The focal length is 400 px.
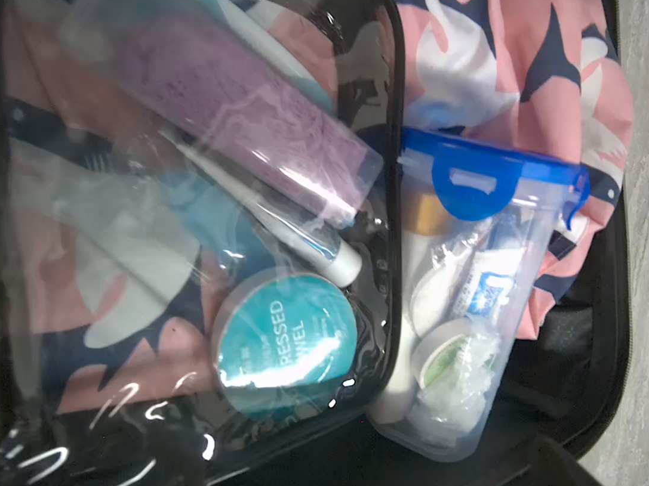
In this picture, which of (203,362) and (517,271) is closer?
(203,362)

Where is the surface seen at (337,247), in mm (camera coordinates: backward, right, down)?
(-175, 7, 2)

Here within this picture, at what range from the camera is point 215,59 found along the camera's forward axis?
140 millimetres

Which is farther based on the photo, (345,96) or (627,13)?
(627,13)

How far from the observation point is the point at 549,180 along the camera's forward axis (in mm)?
163

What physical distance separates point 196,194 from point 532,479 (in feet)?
0.44

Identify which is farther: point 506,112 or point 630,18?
point 630,18

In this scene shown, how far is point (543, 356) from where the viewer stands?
0.25 m

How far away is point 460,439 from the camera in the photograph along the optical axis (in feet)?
0.62

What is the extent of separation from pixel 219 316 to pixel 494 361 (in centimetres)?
13.1

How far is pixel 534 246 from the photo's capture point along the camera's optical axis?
0.18 meters

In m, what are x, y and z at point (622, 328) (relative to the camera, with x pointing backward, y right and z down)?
(-0.234, 0.188, 0.051)

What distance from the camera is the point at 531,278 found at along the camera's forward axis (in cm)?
18.9

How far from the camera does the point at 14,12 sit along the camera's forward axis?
0.403 feet

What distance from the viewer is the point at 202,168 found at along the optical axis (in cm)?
15.1

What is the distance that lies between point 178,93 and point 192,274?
0.199 feet

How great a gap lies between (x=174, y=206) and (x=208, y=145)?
0.081 ft
